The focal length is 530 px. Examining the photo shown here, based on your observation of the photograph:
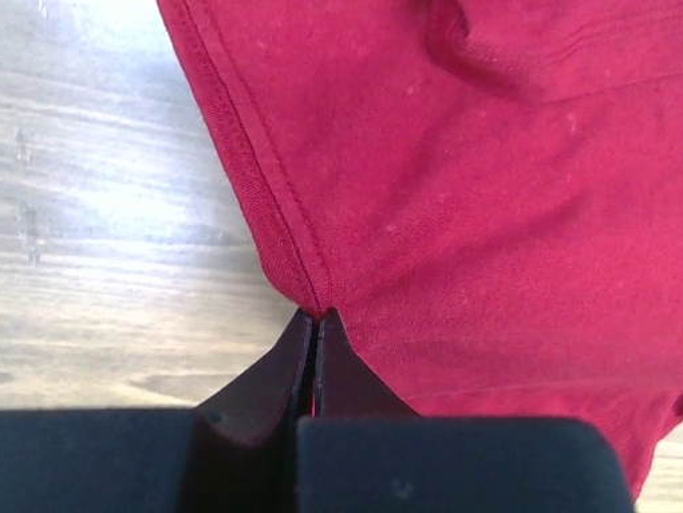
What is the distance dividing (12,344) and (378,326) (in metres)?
0.153

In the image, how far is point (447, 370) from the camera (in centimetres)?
22.0

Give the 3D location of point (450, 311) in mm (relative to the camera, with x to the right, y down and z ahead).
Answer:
(43, 21, 206)

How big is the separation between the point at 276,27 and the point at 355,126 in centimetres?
4.4

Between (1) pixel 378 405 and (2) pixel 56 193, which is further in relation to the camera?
(2) pixel 56 193

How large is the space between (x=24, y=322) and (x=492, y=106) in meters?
0.207

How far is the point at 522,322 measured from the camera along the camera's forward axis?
214 millimetres

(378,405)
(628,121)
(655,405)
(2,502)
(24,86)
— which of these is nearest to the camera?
(2,502)

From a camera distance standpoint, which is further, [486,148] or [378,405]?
[486,148]

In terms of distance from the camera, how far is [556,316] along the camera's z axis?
21.7 cm

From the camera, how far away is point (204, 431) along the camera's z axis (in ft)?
0.129

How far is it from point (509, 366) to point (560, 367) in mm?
24

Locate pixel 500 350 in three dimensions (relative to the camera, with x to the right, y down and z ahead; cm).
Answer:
(6.6, 3.9, 21.9)

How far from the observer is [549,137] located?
20.3 cm

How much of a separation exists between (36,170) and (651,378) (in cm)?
27.9

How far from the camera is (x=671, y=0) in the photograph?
0.194 metres

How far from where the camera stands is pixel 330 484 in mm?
31

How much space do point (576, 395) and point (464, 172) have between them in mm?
125

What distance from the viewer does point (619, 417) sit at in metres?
0.258

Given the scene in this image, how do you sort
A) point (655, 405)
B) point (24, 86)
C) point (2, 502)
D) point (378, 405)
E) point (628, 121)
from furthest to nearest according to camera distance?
point (655, 405)
point (628, 121)
point (24, 86)
point (378, 405)
point (2, 502)

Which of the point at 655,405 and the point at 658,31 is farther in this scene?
the point at 655,405

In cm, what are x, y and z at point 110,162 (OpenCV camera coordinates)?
(-8.8, -3.6, 19.7)

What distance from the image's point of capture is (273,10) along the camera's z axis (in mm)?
177
